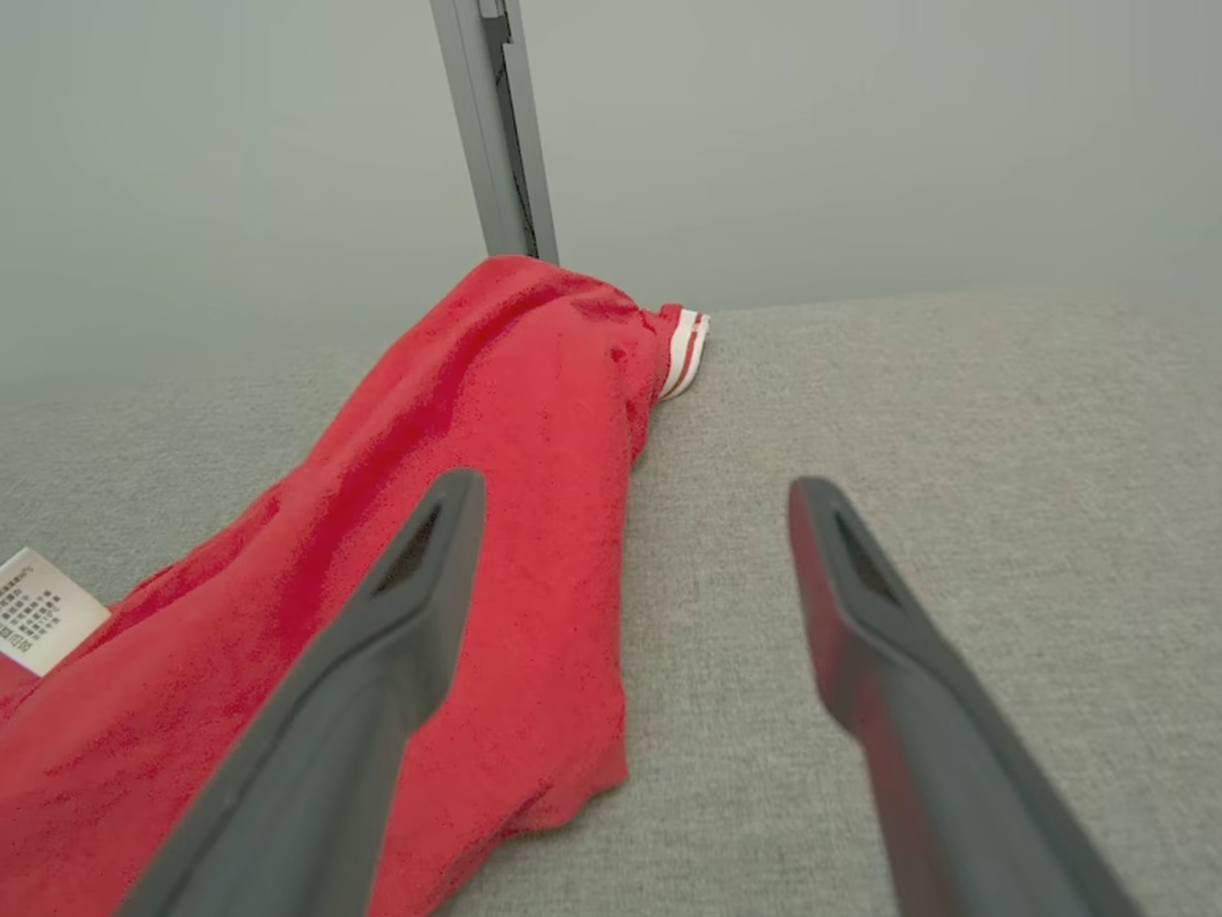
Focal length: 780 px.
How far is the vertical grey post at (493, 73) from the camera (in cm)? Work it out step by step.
Actual size ≈ 6.5 cm
Endpoints: (448, 83), (527, 67)
Size in the image = √((527 - 448)² + (83 - 67)²) = 81 px
Distance from the camera = focal length · actual size / size in the image = 780 · 6.5 / 81 = 62.6 cm
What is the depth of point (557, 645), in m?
0.206
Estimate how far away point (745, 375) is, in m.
0.365
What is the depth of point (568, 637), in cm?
20.8
